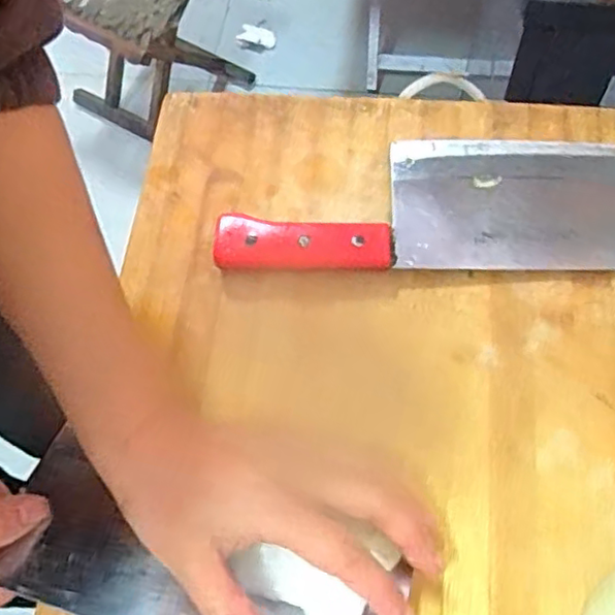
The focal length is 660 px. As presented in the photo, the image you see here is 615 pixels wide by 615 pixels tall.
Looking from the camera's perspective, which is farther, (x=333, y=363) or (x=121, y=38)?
(x=121, y=38)

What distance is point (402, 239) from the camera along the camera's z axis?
0.371 meters

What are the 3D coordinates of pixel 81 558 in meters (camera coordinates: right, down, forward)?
(-0.102, 0.113, 0.310)

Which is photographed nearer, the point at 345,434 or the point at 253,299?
the point at 345,434

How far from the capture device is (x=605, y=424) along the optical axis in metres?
0.334

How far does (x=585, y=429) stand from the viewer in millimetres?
334

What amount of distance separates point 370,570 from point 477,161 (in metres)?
0.237

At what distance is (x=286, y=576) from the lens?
11.65 inches

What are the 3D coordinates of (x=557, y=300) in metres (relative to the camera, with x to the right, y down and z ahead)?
(0.137, -0.004, 0.355)

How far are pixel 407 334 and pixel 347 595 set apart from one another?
0.135 meters

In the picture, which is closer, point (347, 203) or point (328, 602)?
point (328, 602)

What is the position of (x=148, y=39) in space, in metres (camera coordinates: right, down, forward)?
(-0.263, -0.443, 1.084)

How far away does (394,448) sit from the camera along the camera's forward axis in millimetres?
340

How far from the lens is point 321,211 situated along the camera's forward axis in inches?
15.27

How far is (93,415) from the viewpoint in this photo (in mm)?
298

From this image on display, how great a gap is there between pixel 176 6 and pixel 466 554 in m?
1.043

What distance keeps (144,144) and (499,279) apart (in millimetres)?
1105

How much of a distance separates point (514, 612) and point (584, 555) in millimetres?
43

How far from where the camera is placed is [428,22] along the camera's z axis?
1.425 meters

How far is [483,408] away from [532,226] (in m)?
0.108

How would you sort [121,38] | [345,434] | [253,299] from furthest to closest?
[121,38]
[253,299]
[345,434]

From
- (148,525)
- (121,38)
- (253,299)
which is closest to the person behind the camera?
(148,525)

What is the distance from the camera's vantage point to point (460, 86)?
0.423 m
